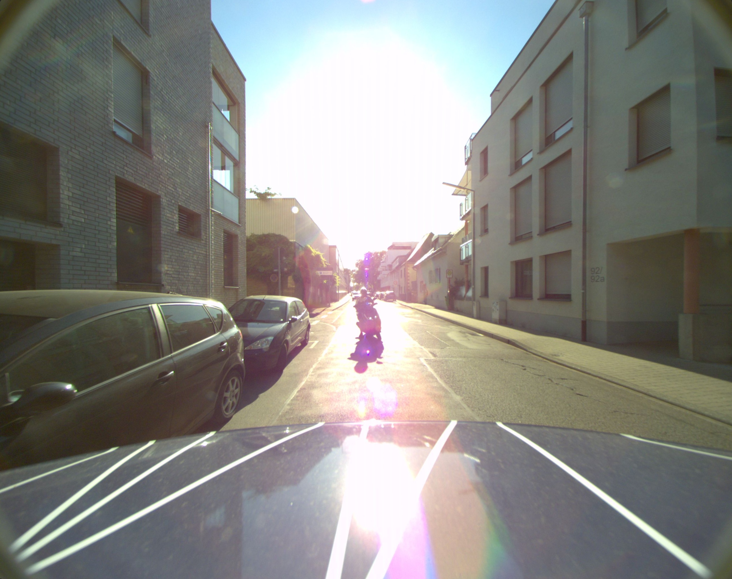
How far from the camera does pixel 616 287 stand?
674 centimetres

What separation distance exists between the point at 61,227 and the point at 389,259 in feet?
228

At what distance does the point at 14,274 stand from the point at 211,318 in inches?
151

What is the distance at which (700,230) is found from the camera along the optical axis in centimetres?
497

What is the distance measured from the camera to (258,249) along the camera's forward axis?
766 inches

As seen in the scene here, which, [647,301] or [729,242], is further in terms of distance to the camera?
[647,301]

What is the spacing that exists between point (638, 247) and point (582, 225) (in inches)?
69.5

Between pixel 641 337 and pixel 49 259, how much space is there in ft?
42.0

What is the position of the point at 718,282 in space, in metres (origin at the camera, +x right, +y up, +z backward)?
(9.35, 0.27, -6.84)

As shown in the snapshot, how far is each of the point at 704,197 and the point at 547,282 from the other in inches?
173

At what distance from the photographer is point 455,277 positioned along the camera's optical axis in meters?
20.0

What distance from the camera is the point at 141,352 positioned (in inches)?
83.5

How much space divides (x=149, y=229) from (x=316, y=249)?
22266 millimetres

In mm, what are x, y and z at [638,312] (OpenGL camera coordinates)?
(7104, -531, -6733)

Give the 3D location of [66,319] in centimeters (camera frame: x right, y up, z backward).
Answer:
(-228, -21, -195)

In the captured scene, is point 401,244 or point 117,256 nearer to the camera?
point 117,256

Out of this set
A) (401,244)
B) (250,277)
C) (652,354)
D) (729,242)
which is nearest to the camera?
(729,242)

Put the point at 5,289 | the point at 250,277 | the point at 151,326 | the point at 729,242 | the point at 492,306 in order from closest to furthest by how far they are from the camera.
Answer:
the point at 151,326 < the point at 5,289 < the point at 729,242 < the point at 492,306 < the point at 250,277

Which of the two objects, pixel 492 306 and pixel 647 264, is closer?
pixel 647 264

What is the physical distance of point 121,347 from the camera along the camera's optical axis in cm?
196

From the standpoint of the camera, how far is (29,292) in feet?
14.0

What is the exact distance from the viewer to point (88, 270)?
480 cm

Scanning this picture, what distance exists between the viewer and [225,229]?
10.1 m
